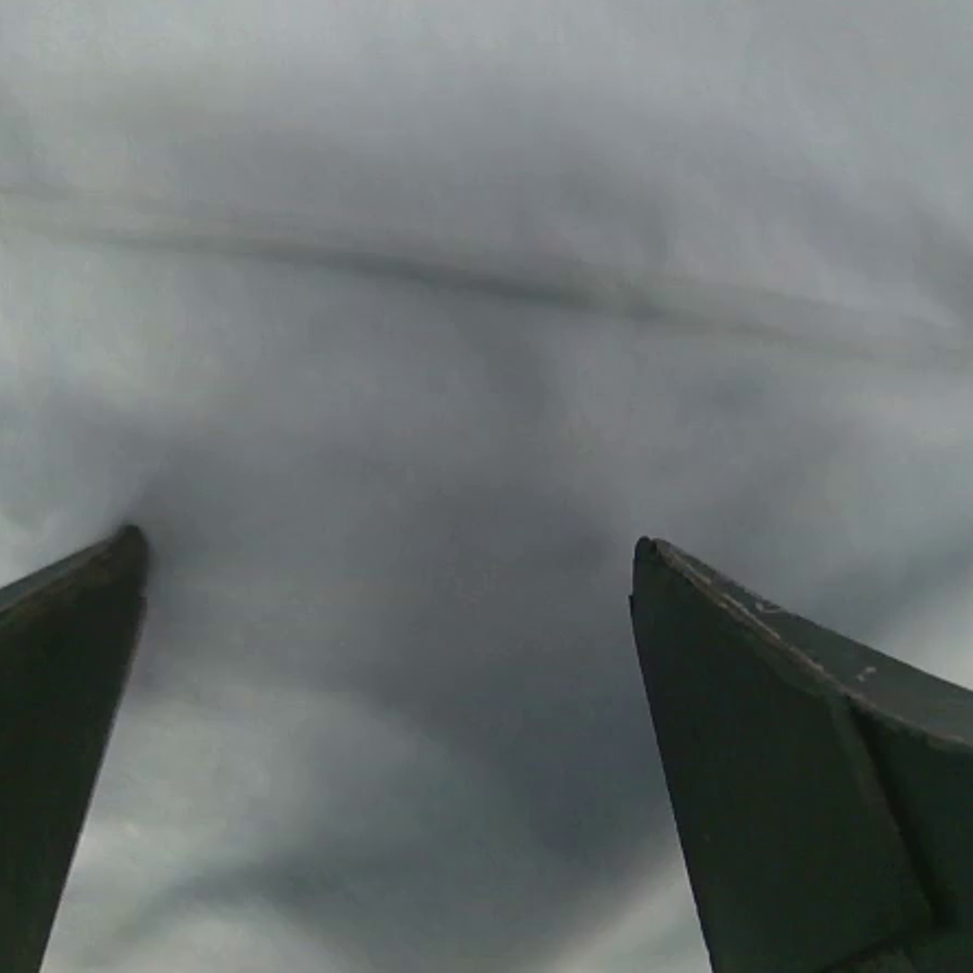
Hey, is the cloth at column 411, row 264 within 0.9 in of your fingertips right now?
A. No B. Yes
A.
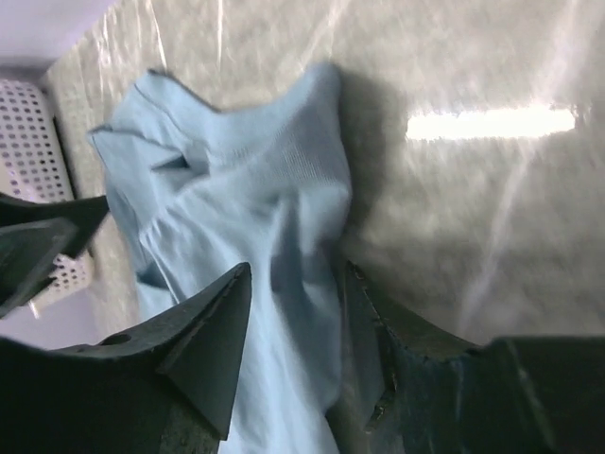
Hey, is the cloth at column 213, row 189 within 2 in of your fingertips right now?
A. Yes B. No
B.
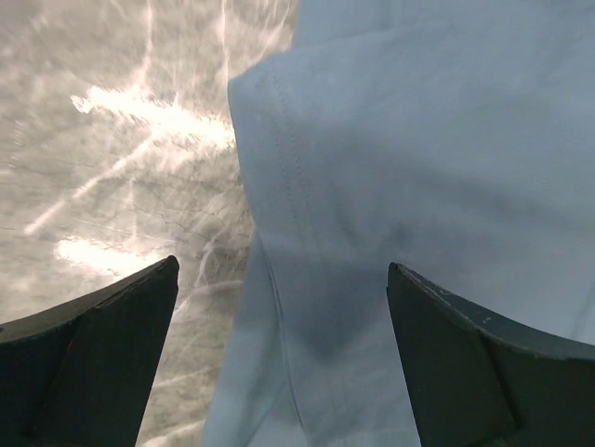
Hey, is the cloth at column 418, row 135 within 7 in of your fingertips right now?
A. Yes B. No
A.
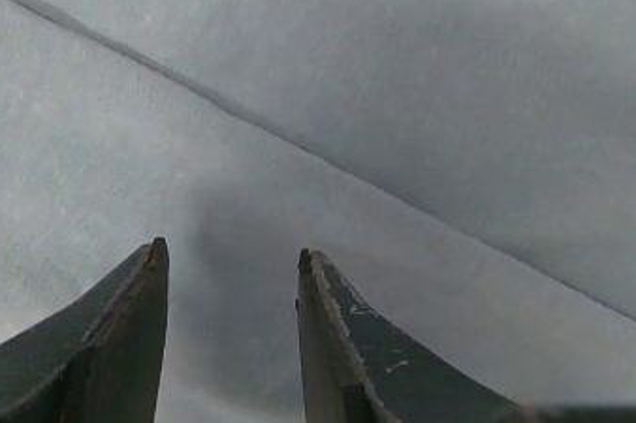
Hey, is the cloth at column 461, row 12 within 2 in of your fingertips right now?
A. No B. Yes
A.
